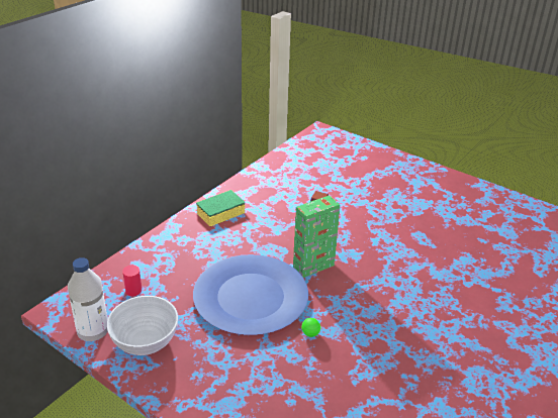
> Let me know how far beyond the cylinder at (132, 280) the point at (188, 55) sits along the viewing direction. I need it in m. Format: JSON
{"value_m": 0.6}
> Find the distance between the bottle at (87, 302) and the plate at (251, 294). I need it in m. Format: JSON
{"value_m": 0.4}
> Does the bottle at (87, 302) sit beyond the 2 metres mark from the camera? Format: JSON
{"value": false}
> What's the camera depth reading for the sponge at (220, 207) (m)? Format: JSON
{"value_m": 1.7}
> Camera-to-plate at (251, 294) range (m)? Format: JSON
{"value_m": 1.5}
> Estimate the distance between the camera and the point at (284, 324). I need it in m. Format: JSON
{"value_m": 1.4}
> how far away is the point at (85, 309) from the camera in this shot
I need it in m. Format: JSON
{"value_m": 1.3}
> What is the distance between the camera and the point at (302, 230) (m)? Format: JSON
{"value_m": 1.4}
